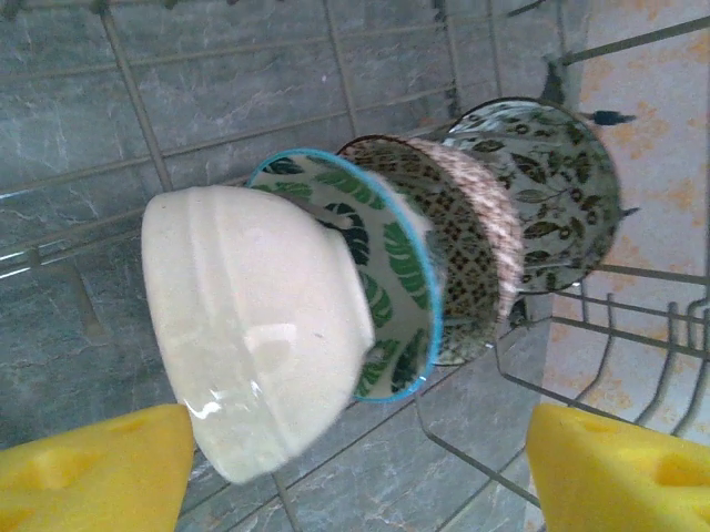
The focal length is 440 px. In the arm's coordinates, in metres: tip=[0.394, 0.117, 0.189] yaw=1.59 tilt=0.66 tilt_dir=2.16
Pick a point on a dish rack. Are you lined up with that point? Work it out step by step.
Dish rack: at (38, 254)
Going straight down, the gripper lands at: (280, 365)
Offset right in the image ≈ -0.066 m
Offset up in the image ≈ 0.026 m
Image right, in the arm's axes = (cos(yaw), sin(yaw)) = (cos(1.59), sin(1.59)) = (-0.019, 1.000)
Image up, in the arm's axes = (-sin(yaw), cos(yaw)) = (-1.000, -0.019)
Move = offset right × image right + offset up × image up = -0.066 × (-0.019, 1.000) + 0.026 × (-1.000, -0.019) = (-0.025, -0.066) m
Target = tip + move = (0.394, 0.117) + (-0.025, -0.066) = (0.369, 0.051) m
Distance to move = √((-0.025)² + (-0.066)²) = 0.071 m
Lined up (within 0.02 m)? 0.071 ≥ 0.02, so no
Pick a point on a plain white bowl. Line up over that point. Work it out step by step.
Plain white bowl: at (260, 313)
Going straight down, the gripper lands at: (280, 365)
Offset right in the image ≈ -0.005 m
Offset up in the image ≈ 0.016 m
Image right, in the arm's axes = (cos(yaw), sin(yaw)) = (cos(1.59), sin(1.59)) = (-0.019, 1.000)
Image up, in the arm's axes = (-sin(yaw), cos(yaw)) = (-1.000, -0.019)
Move = offset right × image right + offset up × image up = -0.005 × (-0.019, 1.000) + 0.016 × (-1.000, -0.019) = (-0.016, -0.005) m
Target = tip + move = (0.394, 0.117) + (-0.016, -0.005) = (0.378, 0.112) m
Distance to move = √((-0.016)² + (-0.005)²) = 0.017 m
Lined up already (within 0.02 m)? 0.017 < 0.02, so yes
